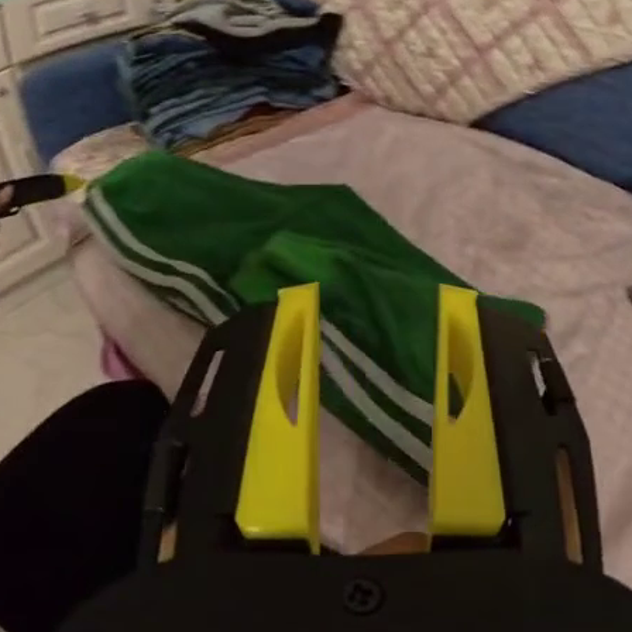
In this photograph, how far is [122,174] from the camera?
579mm

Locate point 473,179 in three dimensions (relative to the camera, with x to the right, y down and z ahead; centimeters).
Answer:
(27.2, -24.1, 62.5)

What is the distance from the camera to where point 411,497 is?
11.46 inches

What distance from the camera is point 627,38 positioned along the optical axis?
434mm

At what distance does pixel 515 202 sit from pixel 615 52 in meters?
0.358

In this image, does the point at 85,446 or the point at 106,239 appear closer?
the point at 85,446

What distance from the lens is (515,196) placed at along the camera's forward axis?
579 millimetres

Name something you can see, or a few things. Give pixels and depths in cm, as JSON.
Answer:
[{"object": "pink checked sofa cover", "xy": [612, 313], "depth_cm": 39.0}]

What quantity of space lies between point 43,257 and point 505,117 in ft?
5.943

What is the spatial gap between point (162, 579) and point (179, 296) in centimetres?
43.1

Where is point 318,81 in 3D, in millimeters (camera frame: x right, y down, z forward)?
(-14, -590, 891)

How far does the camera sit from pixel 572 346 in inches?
14.50

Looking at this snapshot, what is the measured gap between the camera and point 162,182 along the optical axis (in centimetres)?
58.1

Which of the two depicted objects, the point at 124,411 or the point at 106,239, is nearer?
the point at 124,411

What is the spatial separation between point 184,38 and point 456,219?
0.718m

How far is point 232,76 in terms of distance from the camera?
0.811m

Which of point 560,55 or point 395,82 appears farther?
point 395,82

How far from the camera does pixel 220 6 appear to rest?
699 millimetres
